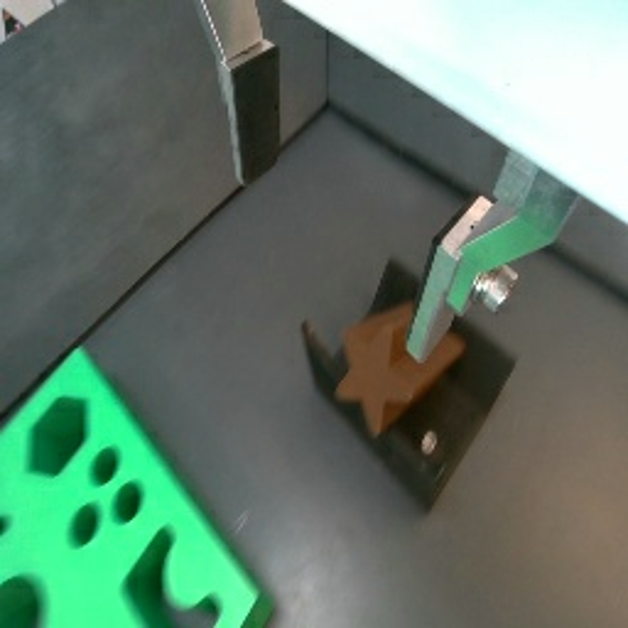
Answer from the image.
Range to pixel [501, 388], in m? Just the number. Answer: 0.292
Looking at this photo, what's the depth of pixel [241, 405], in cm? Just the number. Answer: 34.6
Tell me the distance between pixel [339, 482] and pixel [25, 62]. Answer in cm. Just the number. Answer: 41.6
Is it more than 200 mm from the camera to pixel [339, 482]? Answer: yep
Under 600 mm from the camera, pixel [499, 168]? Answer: yep
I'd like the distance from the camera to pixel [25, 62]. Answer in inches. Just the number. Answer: 14.5
